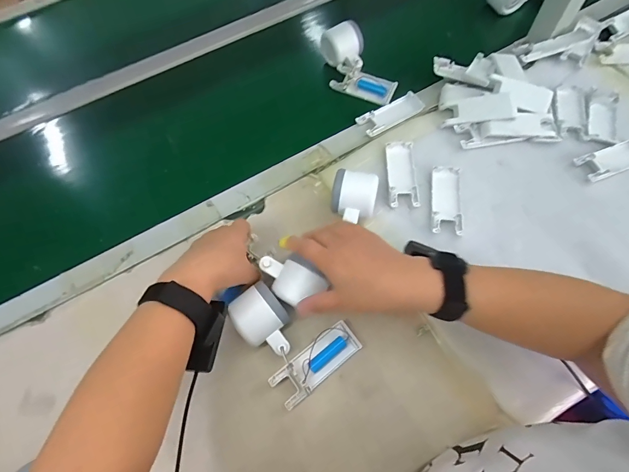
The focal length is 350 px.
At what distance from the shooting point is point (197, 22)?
1404mm

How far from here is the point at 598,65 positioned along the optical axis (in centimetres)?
52.5

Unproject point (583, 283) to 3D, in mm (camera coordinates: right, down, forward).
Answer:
(250, 44, 321)

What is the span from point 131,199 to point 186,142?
0.202m

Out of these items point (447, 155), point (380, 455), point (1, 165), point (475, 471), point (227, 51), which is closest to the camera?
point (475, 471)

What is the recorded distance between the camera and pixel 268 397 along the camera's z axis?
392mm

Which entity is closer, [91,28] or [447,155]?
[447,155]

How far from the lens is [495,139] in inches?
19.46

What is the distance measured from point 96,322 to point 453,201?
0.475 meters

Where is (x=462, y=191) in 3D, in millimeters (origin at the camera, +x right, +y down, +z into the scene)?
(202, -61, 471)

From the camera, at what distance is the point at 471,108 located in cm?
54.3

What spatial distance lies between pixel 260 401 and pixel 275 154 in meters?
0.677

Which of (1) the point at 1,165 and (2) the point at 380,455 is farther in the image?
(1) the point at 1,165

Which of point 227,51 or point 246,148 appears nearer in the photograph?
point 227,51

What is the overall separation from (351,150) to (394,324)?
0.844ft

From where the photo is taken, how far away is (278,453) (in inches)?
14.58

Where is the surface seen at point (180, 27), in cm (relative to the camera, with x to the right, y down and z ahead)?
(-54.2, -84.5, 140.2)

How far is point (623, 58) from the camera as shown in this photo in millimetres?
560

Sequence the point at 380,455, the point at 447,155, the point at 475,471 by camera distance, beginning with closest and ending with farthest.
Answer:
the point at 475,471 < the point at 380,455 < the point at 447,155

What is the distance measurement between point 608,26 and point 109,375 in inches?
31.33

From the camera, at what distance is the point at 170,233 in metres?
0.482

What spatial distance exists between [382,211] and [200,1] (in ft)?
4.471

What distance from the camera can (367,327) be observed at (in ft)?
1.359
